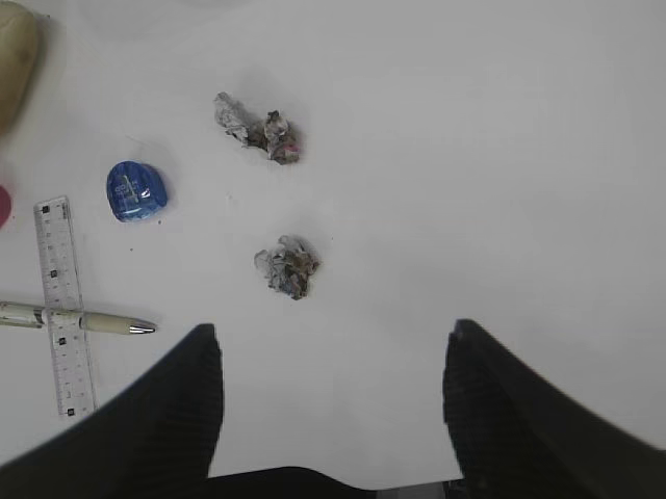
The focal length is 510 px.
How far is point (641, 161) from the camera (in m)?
0.322
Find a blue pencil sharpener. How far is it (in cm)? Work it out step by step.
Location: (135, 186)
Endpoints: (125, 161), (145, 219)
Apparent size = √((145 − 125)² + (219 − 161)²) = 61 px
Actual size ≈ 4.3 cm
Distance from the camera = focal length × actual size ÷ apparent size = 510 × 4.3 ÷ 61 = 36.0 cm
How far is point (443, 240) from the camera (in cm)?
34.2
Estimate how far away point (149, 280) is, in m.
0.378
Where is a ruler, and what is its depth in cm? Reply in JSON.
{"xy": [70, 353], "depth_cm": 37.8}
